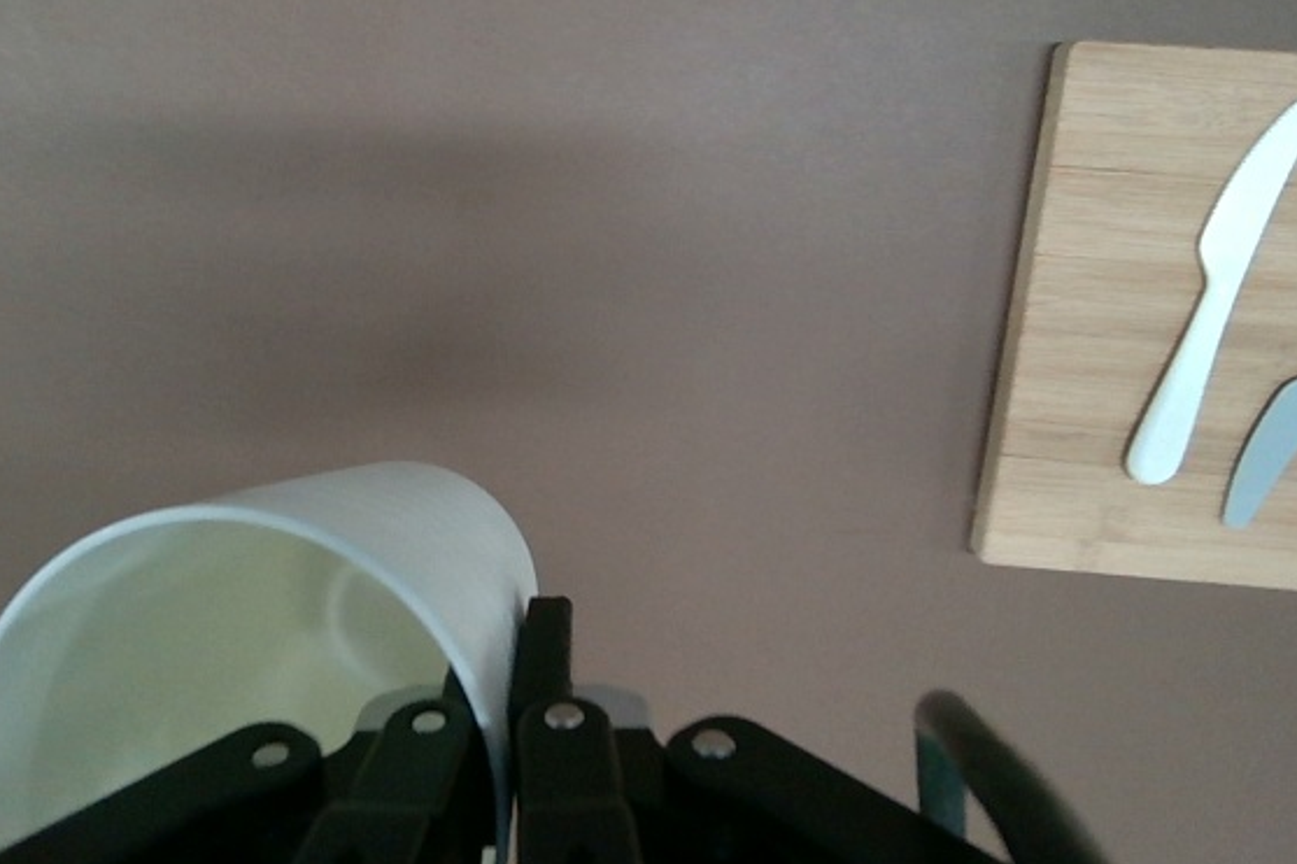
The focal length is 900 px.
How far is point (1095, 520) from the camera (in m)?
0.416
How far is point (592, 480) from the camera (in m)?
0.436
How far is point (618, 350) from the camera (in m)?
0.422
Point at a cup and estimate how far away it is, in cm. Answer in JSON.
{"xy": [294, 602], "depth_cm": 20.3}
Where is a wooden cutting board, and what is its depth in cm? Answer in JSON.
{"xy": [1146, 126], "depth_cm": 37.7}
